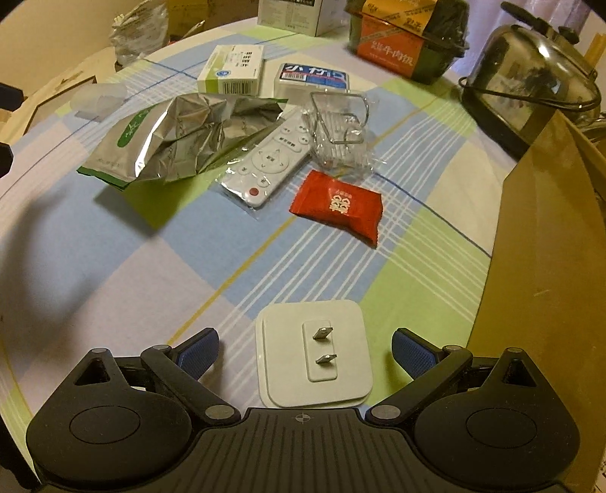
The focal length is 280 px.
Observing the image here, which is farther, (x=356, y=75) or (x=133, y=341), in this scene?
(x=356, y=75)

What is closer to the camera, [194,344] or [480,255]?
[194,344]

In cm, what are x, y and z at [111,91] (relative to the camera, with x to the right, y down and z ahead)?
(-24.3, -21.8, 25.1)

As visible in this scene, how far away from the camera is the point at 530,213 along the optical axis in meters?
0.175

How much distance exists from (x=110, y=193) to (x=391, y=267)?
0.240 m

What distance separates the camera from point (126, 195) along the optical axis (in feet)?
0.658

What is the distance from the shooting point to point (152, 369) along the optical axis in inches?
2.83

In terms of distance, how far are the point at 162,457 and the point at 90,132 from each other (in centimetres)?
34.8

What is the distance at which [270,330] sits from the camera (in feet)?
0.470

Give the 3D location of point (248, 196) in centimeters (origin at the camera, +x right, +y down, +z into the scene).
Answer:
(-4.1, -5.0, 20.6)

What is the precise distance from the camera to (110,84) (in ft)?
0.802

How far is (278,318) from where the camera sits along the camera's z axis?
14.7 centimetres

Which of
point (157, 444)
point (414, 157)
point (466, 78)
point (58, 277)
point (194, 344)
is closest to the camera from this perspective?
point (157, 444)

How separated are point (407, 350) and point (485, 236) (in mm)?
185

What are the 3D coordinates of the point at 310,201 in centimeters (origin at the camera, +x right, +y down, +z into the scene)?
(0.6, -4.6, 21.1)

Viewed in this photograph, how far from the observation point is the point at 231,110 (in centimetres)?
20.7

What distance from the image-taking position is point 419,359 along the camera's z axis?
10.7cm

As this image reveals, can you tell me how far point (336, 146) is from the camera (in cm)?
22.3

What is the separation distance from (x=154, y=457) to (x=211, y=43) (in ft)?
1.759

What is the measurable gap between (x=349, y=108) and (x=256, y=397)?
245 mm

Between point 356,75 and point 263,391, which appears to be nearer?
point 263,391

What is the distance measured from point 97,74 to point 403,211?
54.39 inches

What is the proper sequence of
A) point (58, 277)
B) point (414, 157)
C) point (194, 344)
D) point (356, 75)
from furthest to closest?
1. point (356, 75)
2. point (414, 157)
3. point (58, 277)
4. point (194, 344)
